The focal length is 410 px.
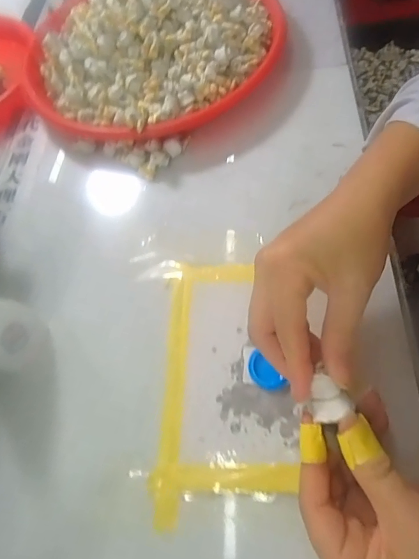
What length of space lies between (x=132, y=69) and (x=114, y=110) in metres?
0.058

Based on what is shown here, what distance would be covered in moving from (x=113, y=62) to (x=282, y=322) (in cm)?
34.2

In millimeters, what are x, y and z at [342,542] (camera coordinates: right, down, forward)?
(64, 121, 223)

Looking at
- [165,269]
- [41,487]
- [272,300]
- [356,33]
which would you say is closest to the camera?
[272,300]

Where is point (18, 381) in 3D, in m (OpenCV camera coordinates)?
(-0.143, 0.071, 0.343)

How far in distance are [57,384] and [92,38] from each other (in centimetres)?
34.3

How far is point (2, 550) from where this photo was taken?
0.948ft

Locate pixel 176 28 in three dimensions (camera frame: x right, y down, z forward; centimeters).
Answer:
(-3.7, -28.2, 42.1)

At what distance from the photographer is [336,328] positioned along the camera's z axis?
227mm

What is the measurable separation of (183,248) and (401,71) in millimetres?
581

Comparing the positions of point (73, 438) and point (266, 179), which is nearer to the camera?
point (73, 438)

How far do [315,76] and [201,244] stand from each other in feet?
0.759

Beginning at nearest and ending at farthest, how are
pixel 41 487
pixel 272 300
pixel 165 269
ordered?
1. pixel 272 300
2. pixel 41 487
3. pixel 165 269

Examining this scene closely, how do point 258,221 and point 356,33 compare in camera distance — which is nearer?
point 258,221

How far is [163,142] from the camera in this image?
38.1 cm

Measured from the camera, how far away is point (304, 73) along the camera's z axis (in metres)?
0.411

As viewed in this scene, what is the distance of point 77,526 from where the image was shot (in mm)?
292

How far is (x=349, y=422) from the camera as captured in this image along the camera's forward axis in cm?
22.7

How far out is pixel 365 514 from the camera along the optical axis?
0.782 ft

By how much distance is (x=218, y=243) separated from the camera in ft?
1.150

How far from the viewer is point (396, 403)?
29.0 centimetres

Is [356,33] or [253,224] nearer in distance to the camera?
[253,224]

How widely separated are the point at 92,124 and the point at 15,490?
0.296 m
